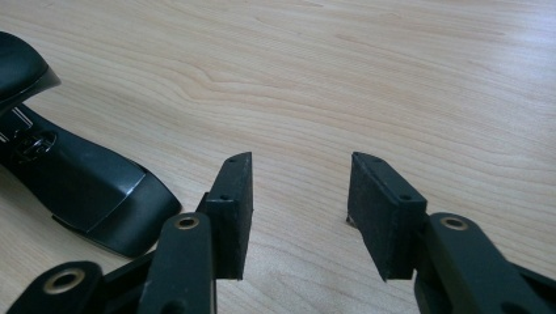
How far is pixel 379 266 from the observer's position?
8.0 centimetres

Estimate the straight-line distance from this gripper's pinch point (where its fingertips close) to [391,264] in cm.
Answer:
4.8

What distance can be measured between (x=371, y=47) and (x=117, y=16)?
0.29 m

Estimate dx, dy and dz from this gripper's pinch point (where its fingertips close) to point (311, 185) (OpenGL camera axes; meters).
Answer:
(0.012, -0.011, -0.062)

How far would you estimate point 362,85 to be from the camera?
228 mm

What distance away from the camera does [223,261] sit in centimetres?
7.1

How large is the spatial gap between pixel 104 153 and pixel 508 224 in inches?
9.40

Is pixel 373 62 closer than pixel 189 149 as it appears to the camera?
No

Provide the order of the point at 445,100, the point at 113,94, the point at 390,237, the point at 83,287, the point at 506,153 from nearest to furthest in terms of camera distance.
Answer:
the point at 83,287 → the point at 390,237 → the point at 506,153 → the point at 445,100 → the point at 113,94

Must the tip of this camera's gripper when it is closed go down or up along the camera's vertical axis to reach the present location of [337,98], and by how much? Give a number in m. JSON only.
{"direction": "up", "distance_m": 0.051}

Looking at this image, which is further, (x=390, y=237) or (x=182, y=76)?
(x=182, y=76)

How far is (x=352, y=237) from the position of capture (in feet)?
0.50

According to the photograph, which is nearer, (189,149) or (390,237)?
(390,237)

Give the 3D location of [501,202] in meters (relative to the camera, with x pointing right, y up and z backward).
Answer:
(0.127, -0.026, -0.160)

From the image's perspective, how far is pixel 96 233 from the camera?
0.15 metres

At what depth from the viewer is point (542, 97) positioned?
0.21 metres

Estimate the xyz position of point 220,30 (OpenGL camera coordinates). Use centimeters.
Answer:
(-5.8, 13.0, -29.3)

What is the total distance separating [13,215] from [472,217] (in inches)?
10.52

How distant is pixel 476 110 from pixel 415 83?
0.05m

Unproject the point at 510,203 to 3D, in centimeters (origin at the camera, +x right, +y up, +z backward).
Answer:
(13.1, -2.6, -15.9)

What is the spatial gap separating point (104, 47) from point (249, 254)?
266 millimetres

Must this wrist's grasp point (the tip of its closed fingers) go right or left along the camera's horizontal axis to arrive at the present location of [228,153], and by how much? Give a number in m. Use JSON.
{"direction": "left", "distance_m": 0.042}

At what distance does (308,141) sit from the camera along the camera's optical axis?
0.20m

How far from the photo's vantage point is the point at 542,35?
25.7 cm

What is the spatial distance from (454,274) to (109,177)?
0.18 metres

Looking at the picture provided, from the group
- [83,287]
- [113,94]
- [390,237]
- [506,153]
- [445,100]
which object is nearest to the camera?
[83,287]

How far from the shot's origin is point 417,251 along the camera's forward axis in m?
0.07
